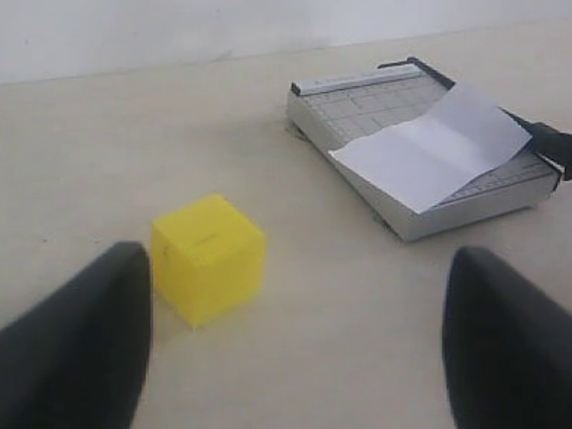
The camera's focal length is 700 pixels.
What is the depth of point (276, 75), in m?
0.85
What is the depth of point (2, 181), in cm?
62.5
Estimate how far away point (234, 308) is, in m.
0.53
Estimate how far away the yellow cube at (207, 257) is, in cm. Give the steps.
True span ~ 8.3 cm
Endpoints: (182, 209), (234, 307)
Apparent span = sqrt((234 - 182)**2 + (307 - 209)**2) = 111 px
Depth = focal length * true span / apparent span = 700 * 8.3 / 111 = 52.3 cm
